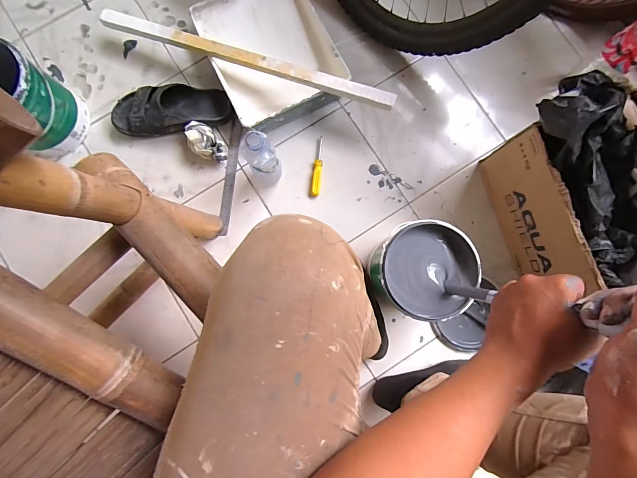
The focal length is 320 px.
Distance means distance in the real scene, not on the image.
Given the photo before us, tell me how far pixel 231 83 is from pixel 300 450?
0.782 m

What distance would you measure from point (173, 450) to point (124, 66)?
91.2 cm

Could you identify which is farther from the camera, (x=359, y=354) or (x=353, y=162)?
(x=353, y=162)

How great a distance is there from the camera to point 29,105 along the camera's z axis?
63.6 cm

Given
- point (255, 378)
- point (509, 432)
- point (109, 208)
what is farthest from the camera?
point (509, 432)

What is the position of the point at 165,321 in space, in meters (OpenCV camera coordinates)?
(-0.374, 0.201, 0.785)

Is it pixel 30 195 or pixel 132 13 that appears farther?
pixel 132 13

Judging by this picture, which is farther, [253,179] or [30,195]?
[253,179]

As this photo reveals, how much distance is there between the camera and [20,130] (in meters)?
0.238

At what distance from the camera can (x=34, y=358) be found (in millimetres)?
279

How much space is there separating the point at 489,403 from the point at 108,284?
0.813 meters

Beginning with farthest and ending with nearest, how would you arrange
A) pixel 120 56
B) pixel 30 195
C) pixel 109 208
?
pixel 120 56
pixel 109 208
pixel 30 195

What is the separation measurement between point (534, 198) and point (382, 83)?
17.55 inches

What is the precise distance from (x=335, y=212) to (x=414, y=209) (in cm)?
19.8

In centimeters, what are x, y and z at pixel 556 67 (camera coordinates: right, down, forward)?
(62.1, -44.7, 83.7)

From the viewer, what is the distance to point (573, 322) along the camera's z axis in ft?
1.038

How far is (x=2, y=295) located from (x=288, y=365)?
246mm

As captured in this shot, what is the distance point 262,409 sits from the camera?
25.7cm

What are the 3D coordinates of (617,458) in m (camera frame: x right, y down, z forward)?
(0.222, 0.163, 0.238)

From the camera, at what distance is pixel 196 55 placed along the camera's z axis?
780 mm

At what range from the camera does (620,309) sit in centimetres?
26.8

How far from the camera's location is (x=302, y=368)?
268 millimetres

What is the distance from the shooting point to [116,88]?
0.830 metres
